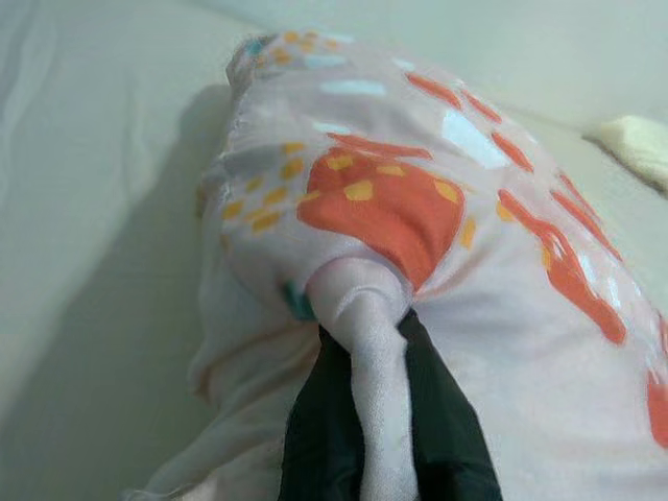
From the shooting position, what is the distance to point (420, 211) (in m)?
0.095

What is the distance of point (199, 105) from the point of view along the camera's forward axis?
44.3 cm

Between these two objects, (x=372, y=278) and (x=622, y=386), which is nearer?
(x=372, y=278)

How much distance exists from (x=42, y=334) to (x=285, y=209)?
0.703 ft

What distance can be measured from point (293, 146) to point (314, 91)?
0.279 ft

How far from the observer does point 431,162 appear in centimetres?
18.5

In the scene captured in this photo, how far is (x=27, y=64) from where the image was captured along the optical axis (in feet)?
1.332

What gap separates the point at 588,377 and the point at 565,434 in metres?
0.024

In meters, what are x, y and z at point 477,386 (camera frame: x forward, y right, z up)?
(0.107, 0.035, -0.035)

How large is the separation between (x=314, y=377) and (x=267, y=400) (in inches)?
1.78

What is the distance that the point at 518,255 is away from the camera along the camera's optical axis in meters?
0.133

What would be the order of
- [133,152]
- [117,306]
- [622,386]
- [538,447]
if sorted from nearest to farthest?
[538,447], [622,386], [117,306], [133,152]

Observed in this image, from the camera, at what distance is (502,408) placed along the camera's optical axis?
0.106m

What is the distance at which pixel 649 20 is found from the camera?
864 mm

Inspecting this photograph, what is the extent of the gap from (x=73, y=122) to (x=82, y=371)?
0.243m

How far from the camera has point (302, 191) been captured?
12.1 centimetres

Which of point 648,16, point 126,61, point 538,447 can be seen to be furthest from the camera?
point 648,16

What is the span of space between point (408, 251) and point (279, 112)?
134 mm

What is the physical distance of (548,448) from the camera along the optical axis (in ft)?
0.346

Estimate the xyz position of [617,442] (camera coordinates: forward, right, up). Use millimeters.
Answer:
(120, 79, -55)

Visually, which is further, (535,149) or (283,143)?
(535,149)

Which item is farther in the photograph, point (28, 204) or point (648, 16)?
point (648, 16)

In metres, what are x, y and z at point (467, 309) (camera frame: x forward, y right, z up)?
(0.114, 0.035, -0.017)
